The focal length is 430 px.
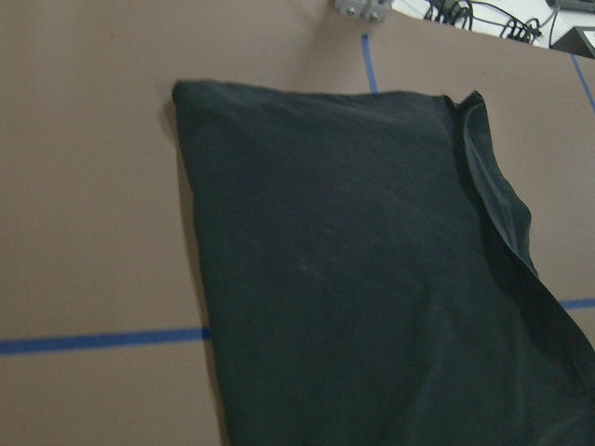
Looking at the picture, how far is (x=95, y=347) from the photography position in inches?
11.51

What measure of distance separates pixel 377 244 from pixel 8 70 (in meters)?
0.345

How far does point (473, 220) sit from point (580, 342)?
0.540ft

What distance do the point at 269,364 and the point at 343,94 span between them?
0.298 metres

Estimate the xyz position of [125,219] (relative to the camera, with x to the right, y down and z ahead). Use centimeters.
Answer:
(-13.4, -0.4, 33.4)

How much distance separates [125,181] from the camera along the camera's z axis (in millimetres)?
347

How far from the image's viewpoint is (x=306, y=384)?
329 millimetres

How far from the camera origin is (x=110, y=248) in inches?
12.66

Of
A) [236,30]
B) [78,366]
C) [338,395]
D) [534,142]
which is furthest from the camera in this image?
[534,142]

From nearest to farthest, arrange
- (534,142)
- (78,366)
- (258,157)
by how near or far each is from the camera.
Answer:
(78,366) < (258,157) < (534,142)

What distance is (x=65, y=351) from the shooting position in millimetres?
286

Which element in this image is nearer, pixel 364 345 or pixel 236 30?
pixel 364 345

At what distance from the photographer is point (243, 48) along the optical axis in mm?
447

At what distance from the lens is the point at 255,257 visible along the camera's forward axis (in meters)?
0.354

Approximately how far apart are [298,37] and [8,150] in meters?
0.310

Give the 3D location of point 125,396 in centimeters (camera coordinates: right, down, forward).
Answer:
(-11.4, 11.4, 28.7)

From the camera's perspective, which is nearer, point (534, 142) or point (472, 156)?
point (472, 156)

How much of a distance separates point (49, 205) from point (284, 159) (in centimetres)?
19.8

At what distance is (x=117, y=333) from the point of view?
30.0cm

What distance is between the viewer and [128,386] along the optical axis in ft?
0.952

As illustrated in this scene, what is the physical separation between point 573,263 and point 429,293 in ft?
0.721

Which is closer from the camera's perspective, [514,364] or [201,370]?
[201,370]

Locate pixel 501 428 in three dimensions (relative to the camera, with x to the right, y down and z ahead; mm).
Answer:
(177, 177, 375)
